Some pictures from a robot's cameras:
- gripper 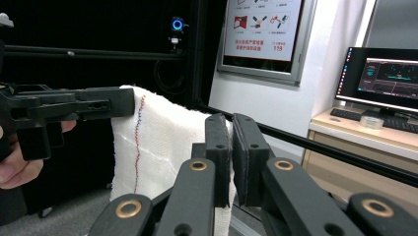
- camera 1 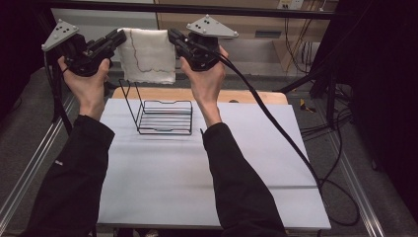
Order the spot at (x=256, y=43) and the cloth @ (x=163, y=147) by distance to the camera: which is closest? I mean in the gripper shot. The cloth @ (x=163, y=147)
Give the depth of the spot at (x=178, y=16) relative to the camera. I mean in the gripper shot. 4.4 feet
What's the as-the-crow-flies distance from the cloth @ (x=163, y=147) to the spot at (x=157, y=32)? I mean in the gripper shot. 4.2 feet
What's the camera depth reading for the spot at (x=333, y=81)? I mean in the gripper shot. 4.5 feet
